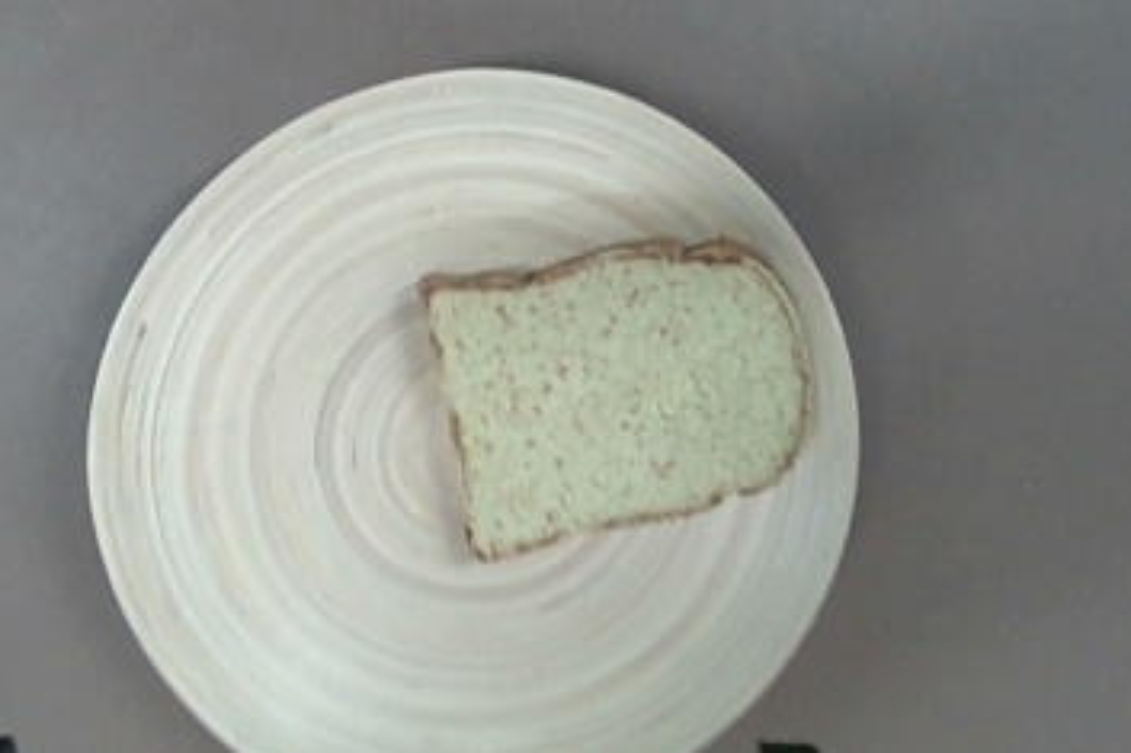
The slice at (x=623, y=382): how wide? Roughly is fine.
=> 138 mm
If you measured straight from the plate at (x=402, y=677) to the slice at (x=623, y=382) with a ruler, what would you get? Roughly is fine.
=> 153 mm
